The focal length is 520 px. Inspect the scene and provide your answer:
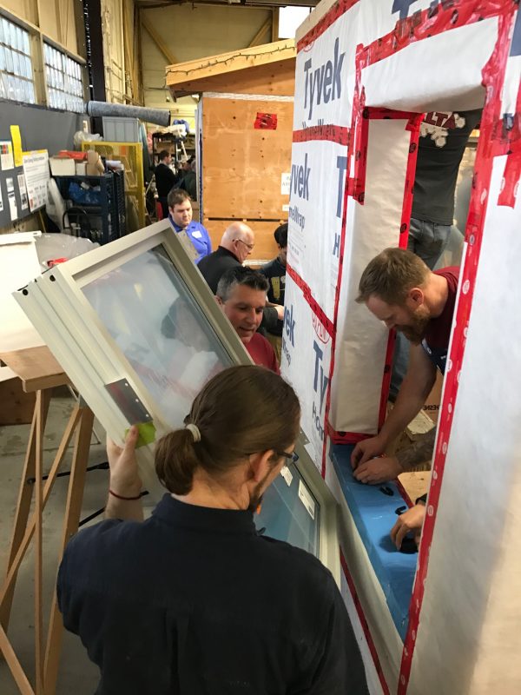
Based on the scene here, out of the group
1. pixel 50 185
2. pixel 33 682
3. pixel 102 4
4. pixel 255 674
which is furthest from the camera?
pixel 102 4

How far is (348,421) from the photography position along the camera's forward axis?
7.06ft

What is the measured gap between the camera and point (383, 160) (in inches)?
70.6

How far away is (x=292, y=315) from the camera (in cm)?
328

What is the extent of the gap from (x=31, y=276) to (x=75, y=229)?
3.35 meters

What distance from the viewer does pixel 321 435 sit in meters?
2.45

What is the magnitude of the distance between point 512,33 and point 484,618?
106cm

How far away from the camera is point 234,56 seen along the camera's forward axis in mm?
5395

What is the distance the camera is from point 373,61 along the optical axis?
1605 mm

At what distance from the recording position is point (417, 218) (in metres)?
2.72

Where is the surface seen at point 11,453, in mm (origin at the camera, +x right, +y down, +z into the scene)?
(-1957, 837, 4129)

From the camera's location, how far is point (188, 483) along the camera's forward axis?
101 centimetres

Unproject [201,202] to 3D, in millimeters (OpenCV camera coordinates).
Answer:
(-687, -1695, 6152)

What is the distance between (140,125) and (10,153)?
6.09 meters

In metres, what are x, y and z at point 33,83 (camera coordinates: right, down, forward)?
(-2.93, -3.40, 6.76)

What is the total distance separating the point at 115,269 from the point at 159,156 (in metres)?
12.9

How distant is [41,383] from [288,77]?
16.9 ft

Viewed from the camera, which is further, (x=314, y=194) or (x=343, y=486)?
(x=314, y=194)

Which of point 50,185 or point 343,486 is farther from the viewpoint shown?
point 50,185

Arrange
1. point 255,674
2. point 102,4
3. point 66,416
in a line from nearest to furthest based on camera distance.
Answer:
point 255,674 < point 66,416 < point 102,4

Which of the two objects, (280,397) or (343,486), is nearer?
(280,397)

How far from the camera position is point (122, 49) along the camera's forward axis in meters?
13.4

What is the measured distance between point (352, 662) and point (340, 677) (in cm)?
5
